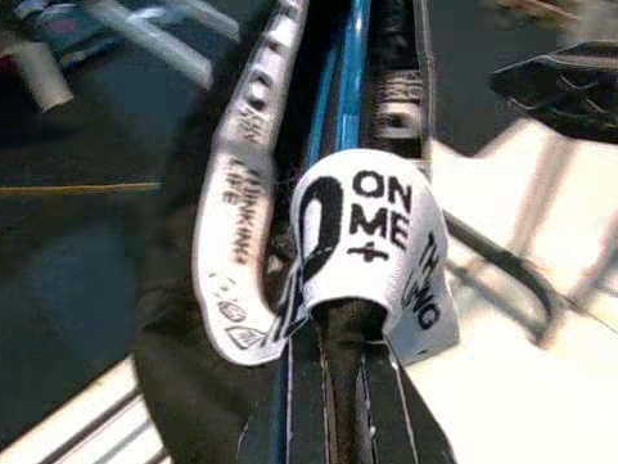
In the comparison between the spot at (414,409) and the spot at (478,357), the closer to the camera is the spot at (414,409).
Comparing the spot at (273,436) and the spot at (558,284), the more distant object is the spot at (558,284).
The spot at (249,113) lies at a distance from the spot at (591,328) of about 929 mm.
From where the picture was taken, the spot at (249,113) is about 190 mm away.
